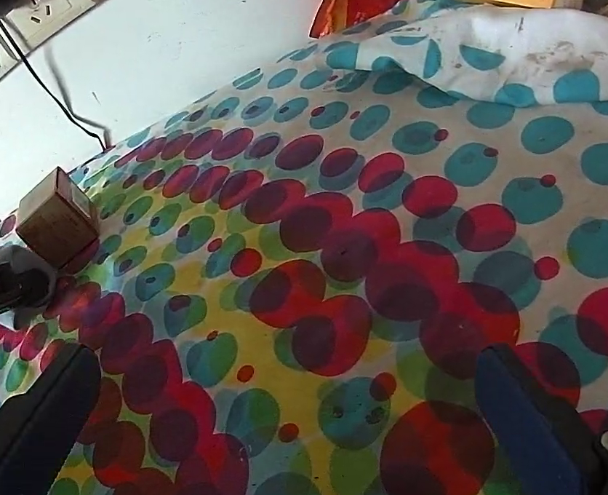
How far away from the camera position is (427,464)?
11.5 centimetres

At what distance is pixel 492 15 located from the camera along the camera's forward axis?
0.623 ft

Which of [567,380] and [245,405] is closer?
[567,380]

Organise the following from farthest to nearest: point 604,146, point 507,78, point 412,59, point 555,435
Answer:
1. point 412,59
2. point 507,78
3. point 604,146
4. point 555,435

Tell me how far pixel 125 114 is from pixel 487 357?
0.358m

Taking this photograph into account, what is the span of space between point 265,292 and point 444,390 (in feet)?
0.284

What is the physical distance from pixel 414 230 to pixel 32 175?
15.05 inches

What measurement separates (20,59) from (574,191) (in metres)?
0.399

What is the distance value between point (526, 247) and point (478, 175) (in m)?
0.044

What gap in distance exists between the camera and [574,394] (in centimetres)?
10.8

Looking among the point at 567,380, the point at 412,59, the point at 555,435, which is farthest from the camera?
the point at 412,59

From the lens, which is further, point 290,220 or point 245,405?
point 290,220

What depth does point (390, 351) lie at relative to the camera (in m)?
0.145

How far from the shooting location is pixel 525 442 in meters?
0.082

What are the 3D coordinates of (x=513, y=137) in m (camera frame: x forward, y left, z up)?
(0.181, -0.094, 0.048)

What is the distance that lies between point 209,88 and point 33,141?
17.9 cm

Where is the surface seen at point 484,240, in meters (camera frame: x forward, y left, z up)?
(0.156, -0.067, 0.002)

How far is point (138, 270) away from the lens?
0.237 metres

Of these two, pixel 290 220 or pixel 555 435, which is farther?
pixel 290 220

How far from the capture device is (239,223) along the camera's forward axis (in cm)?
22.4

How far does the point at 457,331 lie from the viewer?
0.139 m

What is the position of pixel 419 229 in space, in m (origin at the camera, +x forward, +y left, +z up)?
(0.172, -0.045, 0.007)

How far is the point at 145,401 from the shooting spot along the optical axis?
176 millimetres
